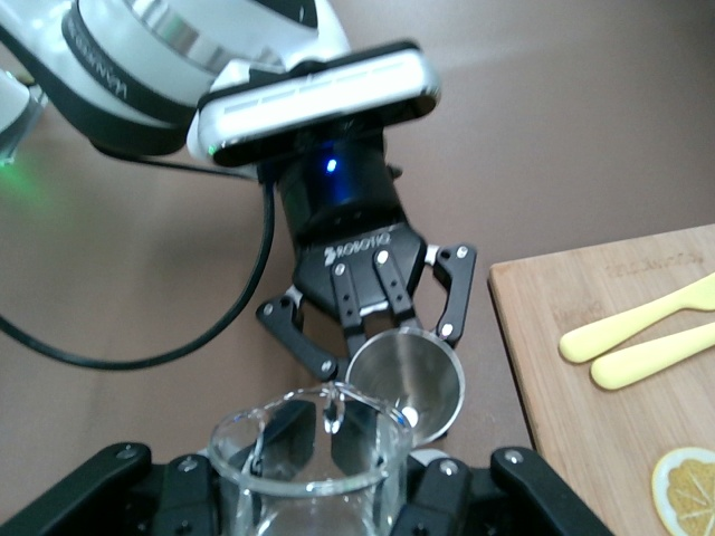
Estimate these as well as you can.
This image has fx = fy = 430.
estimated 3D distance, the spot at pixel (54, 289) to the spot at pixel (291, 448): 0.461 meters
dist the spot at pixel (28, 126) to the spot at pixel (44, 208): 0.202 meters
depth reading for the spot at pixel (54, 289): 0.463 meters
